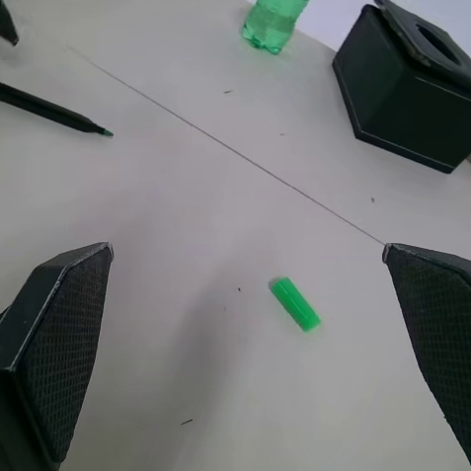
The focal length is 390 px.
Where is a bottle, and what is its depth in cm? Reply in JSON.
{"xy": [272, 21], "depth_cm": 48.3}
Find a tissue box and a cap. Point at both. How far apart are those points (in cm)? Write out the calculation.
Tissue box: at (415, 91), depth ≈ 38.3 cm
Cap: at (293, 304), depth ≈ 21.6 cm
Offset across the image ≈ 24.6 cm
Depth offset = 38.3 - 21.6 = 16.7 cm
Total distance = sqrt(offset across the image^2 + depth offset^2) = sqrt(24.6^2 + 16.7^2) = 29.7 cm
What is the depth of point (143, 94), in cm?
33.0
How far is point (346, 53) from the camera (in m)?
0.523
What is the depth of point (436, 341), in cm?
7.8
